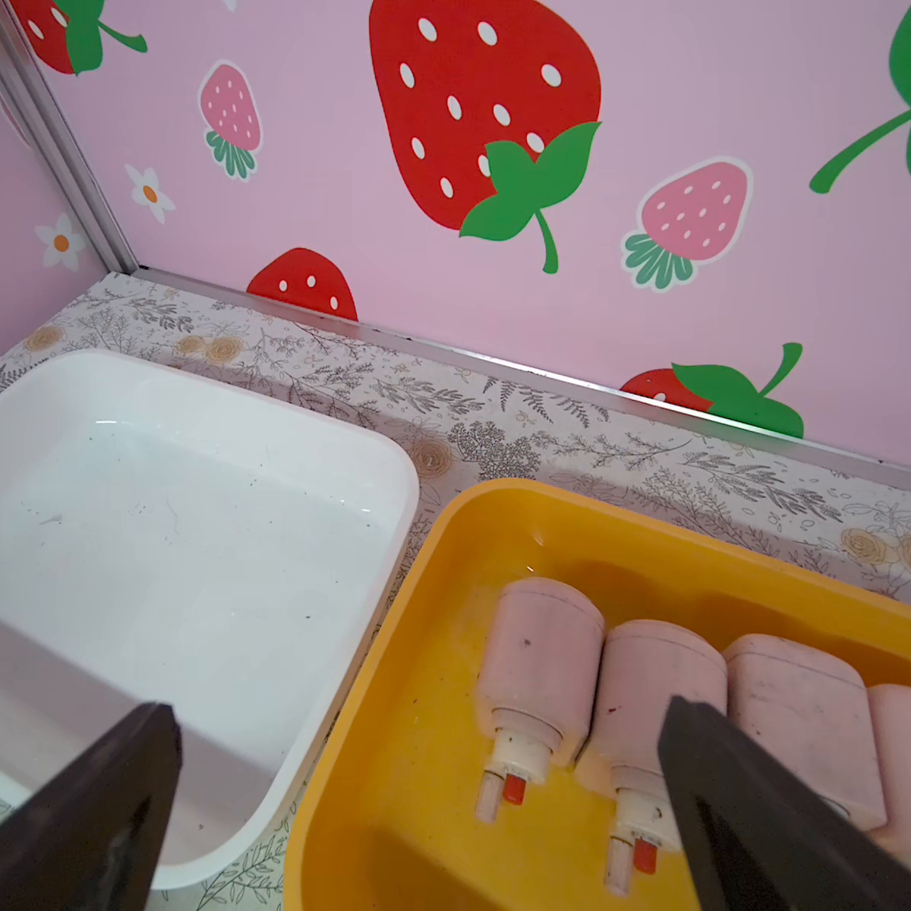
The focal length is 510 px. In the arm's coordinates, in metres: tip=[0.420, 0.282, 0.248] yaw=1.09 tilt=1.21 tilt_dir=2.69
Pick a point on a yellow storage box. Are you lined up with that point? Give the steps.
Yellow storage box: pixel (722, 553)
Going straight down, the gripper lands at: (450, 877)
Offset right in the image ≈ 0.157 m
Offset up in the image ≈ 0.127 m
Image right, in the arm's axes = (cos(yaw), sin(yaw)) = (cos(1.09), sin(1.09)) = (0.462, 0.887)
Image up, in the arm's axes = (-sin(yaw), cos(yaw)) = (-0.887, 0.462)
Move = offset right × image right + offset up × image up = 0.157 × (0.462, 0.887) + 0.127 × (-0.887, 0.462) = (-0.040, 0.198) m
Target = tip + move = (0.420, 0.282) + (-0.040, 0.198) = (0.380, 0.480) m
Length of the move = √((-0.040)² + 0.198²) = 0.202 m
Lined up (within 0.02 m)? 0.202 ≥ 0.02, so no
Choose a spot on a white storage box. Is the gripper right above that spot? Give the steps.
White storage box: pixel (92, 513)
Going straight down, the gripper lands at: (450, 877)
Offset right in the image ≈ -0.284 m
Offset up in the image ≈ 0.216 m
Image right, in the arm's axes = (cos(yaw), sin(yaw)) = (cos(1.09), sin(1.09)) = (0.462, 0.887)
Image up, in the arm's axes = (-sin(yaw), cos(yaw)) = (-0.887, 0.462)
Move = offset right × image right + offset up × image up = -0.284 × (0.462, 0.887) + 0.216 × (-0.887, 0.462) = (-0.323, -0.152) m
Target = tip + move = (0.420, 0.282) + (-0.323, -0.152) = (0.097, 0.130) m
Length of the move = √((-0.323)² + (-0.152)²) = 0.357 m
Lined up (within 0.02 m)? 0.357 ≥ 0.02, so no
